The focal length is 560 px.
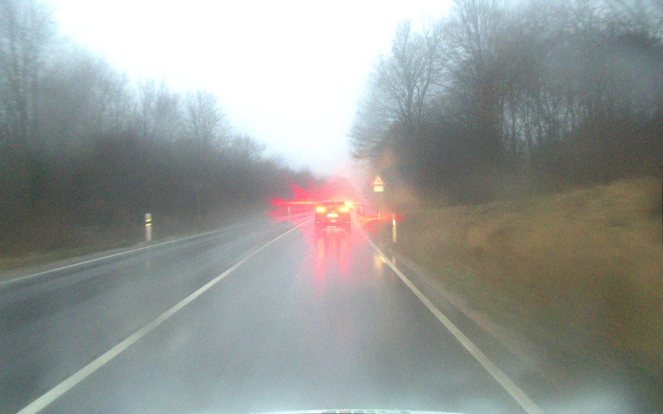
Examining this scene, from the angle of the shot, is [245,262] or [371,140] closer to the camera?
[245,262]

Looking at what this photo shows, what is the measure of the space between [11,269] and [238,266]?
5630 mm

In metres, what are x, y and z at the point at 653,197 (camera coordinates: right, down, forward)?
(6.30, -0.12, 11.11)

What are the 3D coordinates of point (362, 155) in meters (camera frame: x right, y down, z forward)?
(1.61, -2.95, 35.46)

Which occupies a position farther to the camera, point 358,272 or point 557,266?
point 358,272

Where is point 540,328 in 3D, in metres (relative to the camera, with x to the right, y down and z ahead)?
(2.51, 1.46, 6.86)

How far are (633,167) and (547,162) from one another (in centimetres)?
585

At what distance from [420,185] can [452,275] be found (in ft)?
78.5

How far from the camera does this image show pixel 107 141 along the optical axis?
33553 mm

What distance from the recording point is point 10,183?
24.0m

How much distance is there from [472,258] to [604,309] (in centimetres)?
484

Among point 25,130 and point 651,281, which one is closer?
point 651,281

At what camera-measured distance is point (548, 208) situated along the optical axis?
15758mm

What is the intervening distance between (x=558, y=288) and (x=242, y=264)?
23.5ft

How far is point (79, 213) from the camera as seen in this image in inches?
974

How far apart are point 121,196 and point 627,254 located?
1282 inches

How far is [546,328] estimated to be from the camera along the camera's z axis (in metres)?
6.81

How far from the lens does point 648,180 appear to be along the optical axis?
12.6 m

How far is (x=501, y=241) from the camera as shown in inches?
560

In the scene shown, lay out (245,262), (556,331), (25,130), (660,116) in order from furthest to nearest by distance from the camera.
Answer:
(25,130) → (245,262) → (660,116) → (556,331)

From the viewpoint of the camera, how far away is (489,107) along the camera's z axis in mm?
28247

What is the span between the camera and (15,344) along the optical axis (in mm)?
6014

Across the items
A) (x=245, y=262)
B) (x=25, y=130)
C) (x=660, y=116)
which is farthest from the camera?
(x=25, y=130)
